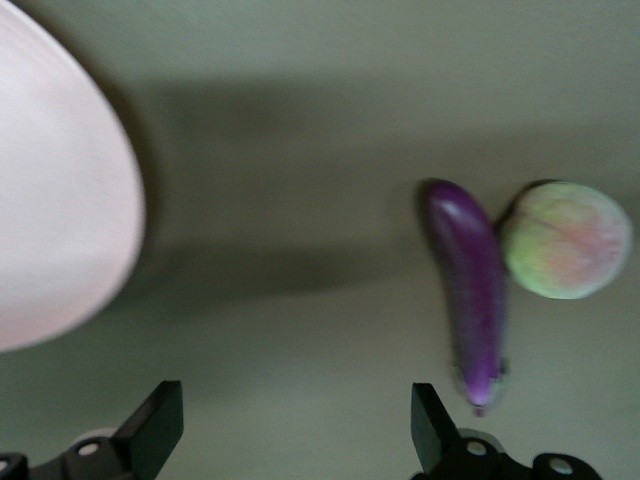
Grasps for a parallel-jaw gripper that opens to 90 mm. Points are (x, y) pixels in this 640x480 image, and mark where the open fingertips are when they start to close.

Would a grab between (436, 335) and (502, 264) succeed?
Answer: No

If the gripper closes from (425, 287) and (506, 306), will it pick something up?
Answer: Yes

